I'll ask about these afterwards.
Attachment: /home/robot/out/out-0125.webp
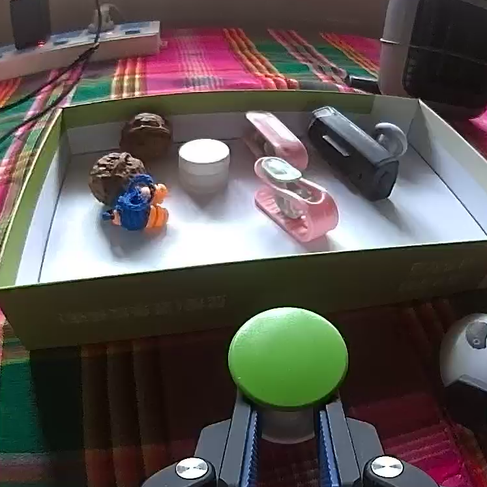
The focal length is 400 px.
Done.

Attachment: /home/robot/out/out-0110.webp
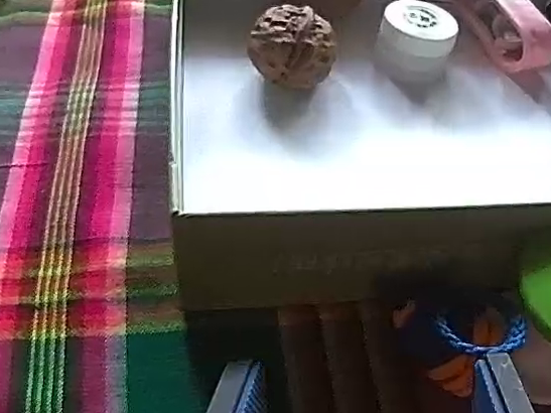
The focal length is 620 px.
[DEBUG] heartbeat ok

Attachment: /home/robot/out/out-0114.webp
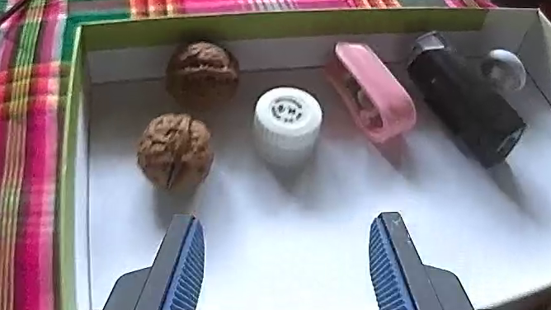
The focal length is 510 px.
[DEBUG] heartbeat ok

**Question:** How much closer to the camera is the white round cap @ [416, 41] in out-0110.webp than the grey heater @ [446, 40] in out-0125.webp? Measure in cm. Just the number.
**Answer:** 6.7

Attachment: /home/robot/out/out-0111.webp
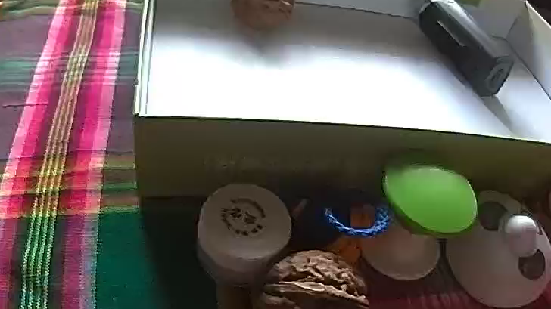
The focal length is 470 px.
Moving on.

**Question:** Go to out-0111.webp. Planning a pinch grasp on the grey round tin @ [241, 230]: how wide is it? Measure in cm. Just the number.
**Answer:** 3.0

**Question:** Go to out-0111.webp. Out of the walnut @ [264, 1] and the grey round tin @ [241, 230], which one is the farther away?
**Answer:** walnut

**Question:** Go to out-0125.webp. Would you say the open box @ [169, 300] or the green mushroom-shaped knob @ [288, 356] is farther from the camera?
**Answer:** open box

